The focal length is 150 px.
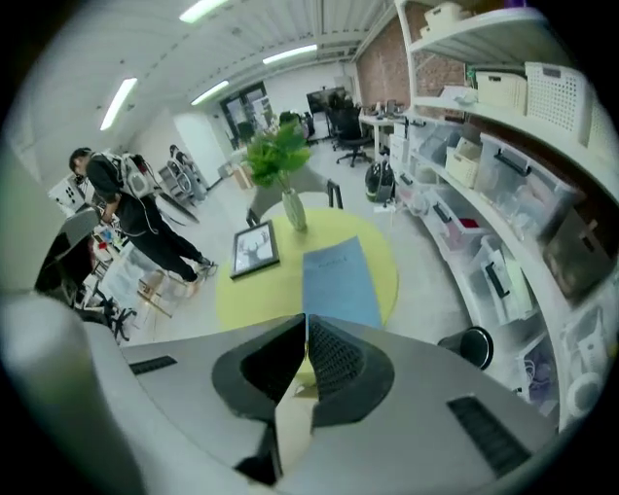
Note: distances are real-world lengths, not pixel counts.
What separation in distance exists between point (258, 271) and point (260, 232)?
0.521 ft

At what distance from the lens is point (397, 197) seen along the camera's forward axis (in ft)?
4.761

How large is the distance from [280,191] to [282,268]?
681mm

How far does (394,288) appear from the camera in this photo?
284 millimetres

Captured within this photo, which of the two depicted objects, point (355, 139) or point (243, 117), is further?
point (243, 117)

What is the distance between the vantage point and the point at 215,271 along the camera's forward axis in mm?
1373

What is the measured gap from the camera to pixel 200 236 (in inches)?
79.96

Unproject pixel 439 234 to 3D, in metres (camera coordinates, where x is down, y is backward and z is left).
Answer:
(-0.083, -0.819, -0.905)

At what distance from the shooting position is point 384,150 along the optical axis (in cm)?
260.9

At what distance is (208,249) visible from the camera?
173.4 cm

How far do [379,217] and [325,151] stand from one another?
10.009ft

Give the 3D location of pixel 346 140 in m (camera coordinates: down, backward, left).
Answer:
(-1.881, -2.177, -0.662)

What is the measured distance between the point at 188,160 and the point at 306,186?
429.5 cm

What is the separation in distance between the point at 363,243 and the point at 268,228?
12.69 inches

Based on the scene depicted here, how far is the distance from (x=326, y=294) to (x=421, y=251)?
114.2 cm

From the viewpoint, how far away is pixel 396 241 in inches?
45.46

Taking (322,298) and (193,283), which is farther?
(193,283)

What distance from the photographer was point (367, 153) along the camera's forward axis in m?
2.674

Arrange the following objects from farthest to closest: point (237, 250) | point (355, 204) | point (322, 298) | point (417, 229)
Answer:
point (355, 204) > point (417, 229) > point (237, 250) > point (322, 298)

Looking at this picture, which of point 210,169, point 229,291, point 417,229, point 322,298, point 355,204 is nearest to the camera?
point 322,298

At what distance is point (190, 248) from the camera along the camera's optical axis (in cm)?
122.9

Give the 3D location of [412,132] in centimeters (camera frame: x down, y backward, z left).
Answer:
(-88.2, -80.5, -79.5)

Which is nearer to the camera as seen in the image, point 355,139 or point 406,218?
point 406,218
